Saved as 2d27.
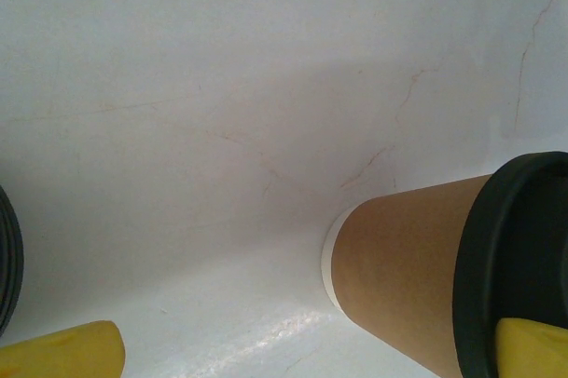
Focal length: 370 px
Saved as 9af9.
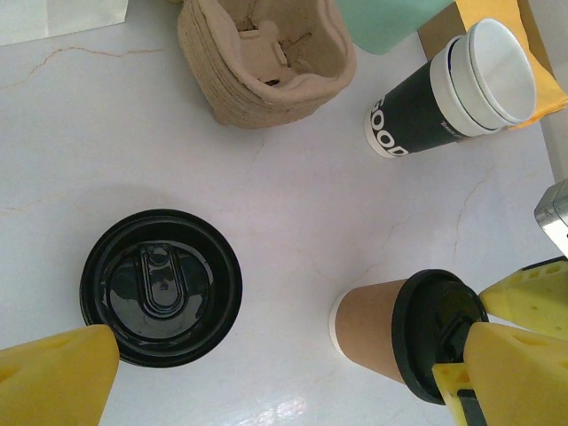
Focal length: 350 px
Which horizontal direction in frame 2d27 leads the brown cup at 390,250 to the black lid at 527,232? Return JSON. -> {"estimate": "right"}
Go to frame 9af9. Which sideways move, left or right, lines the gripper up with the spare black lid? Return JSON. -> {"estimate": "left"}
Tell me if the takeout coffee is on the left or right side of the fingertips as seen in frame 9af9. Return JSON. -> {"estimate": "right"}
